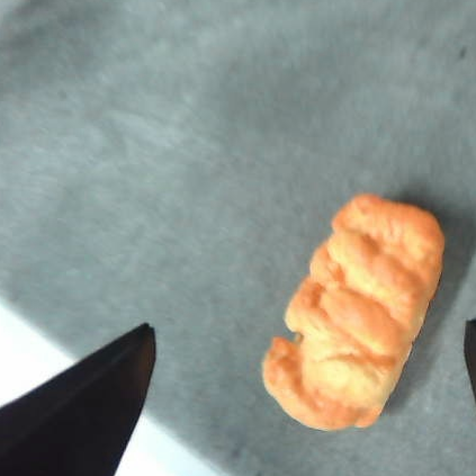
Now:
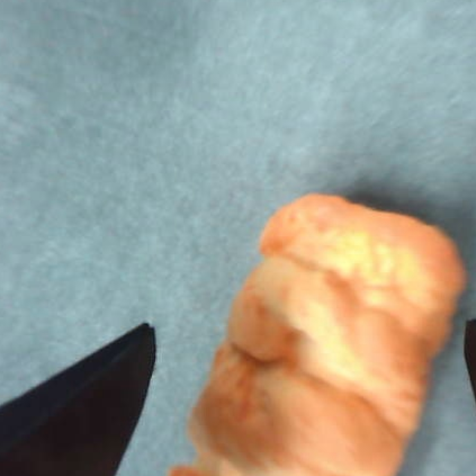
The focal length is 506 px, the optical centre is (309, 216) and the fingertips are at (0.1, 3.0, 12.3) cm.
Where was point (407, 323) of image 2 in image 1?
[405, 263]
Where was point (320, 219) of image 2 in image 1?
[363, 208]
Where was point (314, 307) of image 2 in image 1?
[352, 252]
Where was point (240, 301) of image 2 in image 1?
[318, 253]
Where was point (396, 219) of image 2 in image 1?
[406, 208]
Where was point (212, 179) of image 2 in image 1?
[315, 192]
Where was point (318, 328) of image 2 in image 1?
[354, 263]
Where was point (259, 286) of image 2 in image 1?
[328, 244]
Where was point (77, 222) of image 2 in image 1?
[238, 217]
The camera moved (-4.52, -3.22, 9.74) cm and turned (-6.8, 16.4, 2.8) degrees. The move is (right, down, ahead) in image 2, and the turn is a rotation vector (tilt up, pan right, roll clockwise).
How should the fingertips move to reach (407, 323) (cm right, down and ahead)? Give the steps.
Same point in image 1: (405, 263)
Lens distortion: small
Without the rotation = (405, 263) rotated by (6.8, -16.4, -2.8) degrees = (259, 201)
Parallax in x = 259 − 407 = -148 px
Pixels from centre = 259 − 309 = -50 px
Depth = (focal length × move right − pixels from centre × move ahead) ÷ parallax = (506 × (-4.52) − (-50) × 9.74) ÷ (-148) = (-2287.12 − (-487)) ÷ (-148) = -1800.12 ÷ (-148) = 12.2 cm
Right of the camera = (x − centre x) × depth ÷ focal length = (407 − 309) × 12.2 ÷ 506 = 2.4 cm
Down from the camera = (y − centre y) × depth ÷ focal length = (323 − 216) × 12.2 ÷ 506 = 2.6 cm
From the fingertips = (right, down, depth) − fingertips = (2.4, 2.6, 12.2) − (0.1, 3.0, 12.3) = (2.3, -0.4, -0.1) cm
If I closed now, would that point be between the fingertips? maybe
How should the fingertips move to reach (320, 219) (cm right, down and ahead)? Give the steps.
Same point in image 1: (363, 208)
Lens distortion: small
Without the rotation = (363, 208) rotated by (6.8, -16.4, -2.8) degrees = (215, 148)
Parallax in x = 215 − 320 = -105 px
Pixels from centre = 215 − 309 = -94 px
Depth = (focal length × move right − pixels from centre × move ahead) ÷ parallax = (506 × (-4.52) − (-94) × 9.74) ÷ (-105) = (-2287.12 − (-915.56)) ÷ (-105) = -1371.56 ÷ (-105) = 13.1 cm
Right of the camera = (x − centre x) × depth ÷ focal length = (320 − 309) × 13.1 ÷ 506 = 0.3 cm
Down from the camera = (y − centre y) × depth ÷ focal length = (219 − 216) × 13.1 ÷ 506 = 0.1 cm
From the fingertips = (right, down, depth) − fingertips = (0.3, 0.1, 13.1) − (0.1, 3.0, 12.3) = (0.2, -2.9, 0.8) cm
If I closed now, would that point be between the fingertips? no
